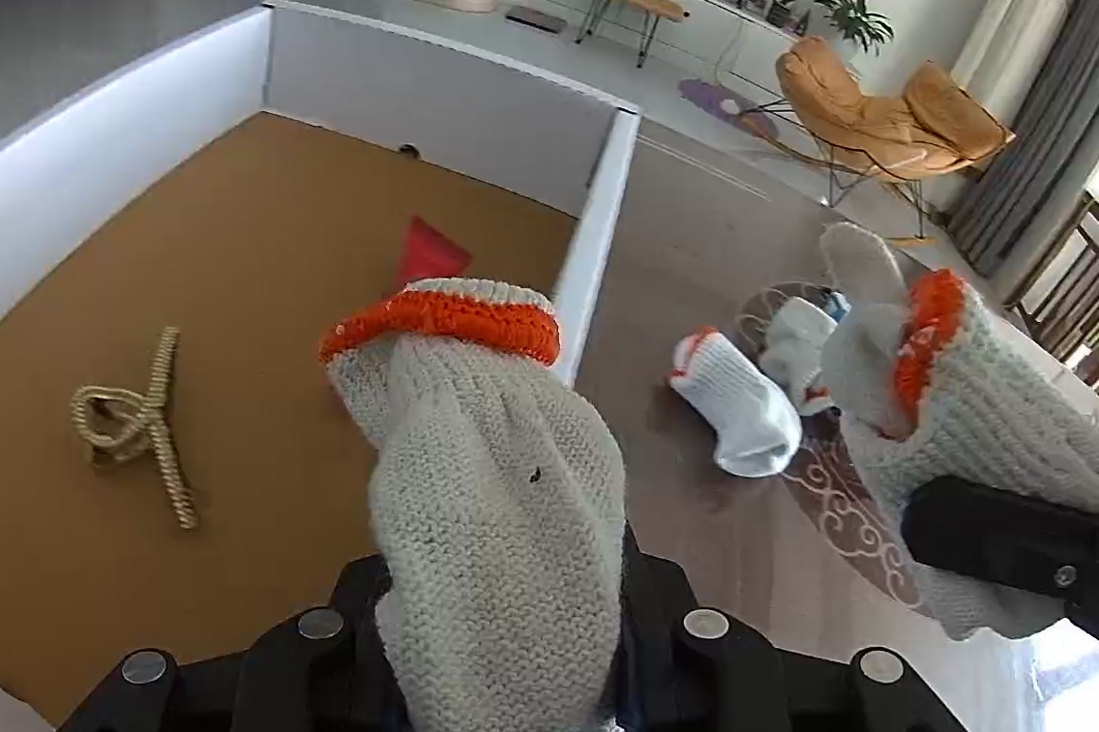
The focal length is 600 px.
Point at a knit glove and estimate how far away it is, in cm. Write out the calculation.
Position in the image: (496, 484)
Opposite edges: (383, 555), (623, 505)
Size in pixels = sqrt((623 - 383)^2 + (555 - 505)^2) = 245 px
Physical size ≈ 3.7 cm
Depth = focal length * physical size / size in pixels = 600 * 3.7 / 245 = 9.1 cm
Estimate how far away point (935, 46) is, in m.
2.090
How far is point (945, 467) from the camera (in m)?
0.092
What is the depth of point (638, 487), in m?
0.307
